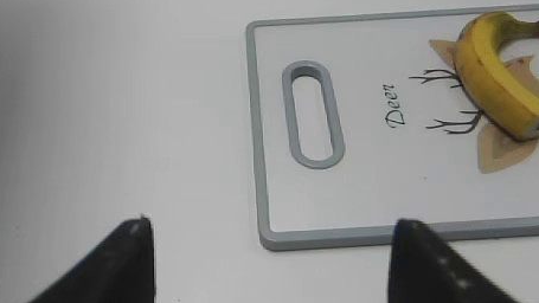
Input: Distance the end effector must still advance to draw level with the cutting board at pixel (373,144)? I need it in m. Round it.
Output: 0.30 m
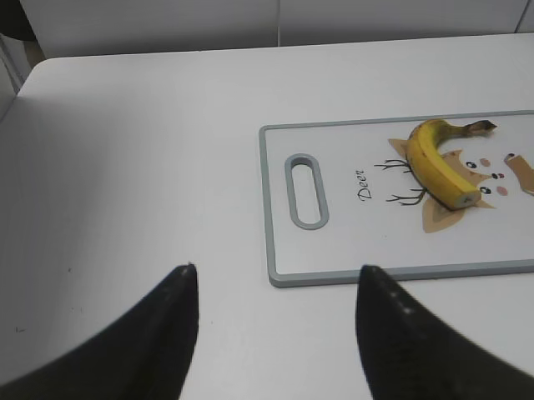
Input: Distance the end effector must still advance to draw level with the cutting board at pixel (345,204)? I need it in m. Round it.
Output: 0.31 m
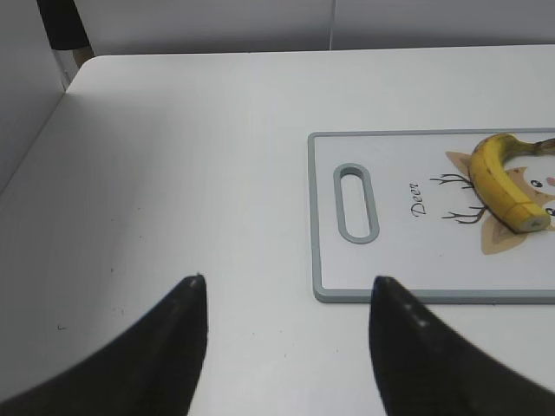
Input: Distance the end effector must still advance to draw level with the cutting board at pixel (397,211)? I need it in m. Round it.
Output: 0.31 m
